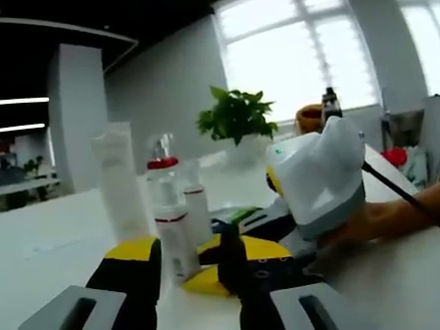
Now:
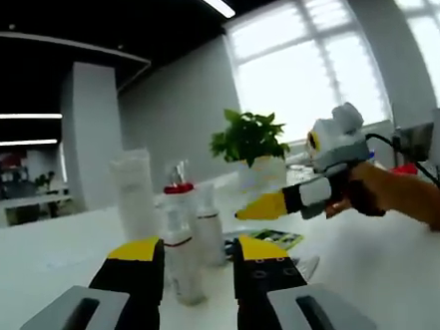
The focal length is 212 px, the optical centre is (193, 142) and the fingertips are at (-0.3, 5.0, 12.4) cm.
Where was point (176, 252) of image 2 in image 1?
[174, 229]
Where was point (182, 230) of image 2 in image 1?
[179, 205]
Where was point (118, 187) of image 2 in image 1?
[99, 162]
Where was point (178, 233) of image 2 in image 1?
[175, 208]
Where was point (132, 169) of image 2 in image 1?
[113, 144]
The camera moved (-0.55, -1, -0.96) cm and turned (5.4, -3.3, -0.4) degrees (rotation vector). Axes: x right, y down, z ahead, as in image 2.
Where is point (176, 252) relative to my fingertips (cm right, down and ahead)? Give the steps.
Match in image 1: (174, 229)
Lens distortion: too large to triangulate
Depth by eye ≈ 19.1 cm
Right of the camera ≈ -1.7 cm
Down from the camera ≈ 11.1 cm
From the fingertips = (right, down, depth) − fingertips = (-1.7, 11.1, 19.1) − (-0.3, 5.0, 12.4) = (-1.4, 6.1, 6.7) cm
Would the fingertips close on that exact spot? no
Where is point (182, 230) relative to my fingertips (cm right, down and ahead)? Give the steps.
Match in image 1: (179, 205)
Lens distortion: small
With the camera's turn undone = (179, 205) rotated by (-5.4, 3.3, 0.4) degrees = (190, 227)
Shift in x = 190 − 182 = 8 px, too small to triangulate
Depth by eye ≈ 20.1 cm
Right of the camera ≈ -1.1 cm
Down from the camera ≈ 9.0 cm
From the fingertips = (right, down, depth) − fingertips = (-1.1, 9.0, 20.1) − (-0.3, 5.0, 12.4) = (-0.8, 4.0, 7.7) cm
Would the fingertips close on that exact spot? no
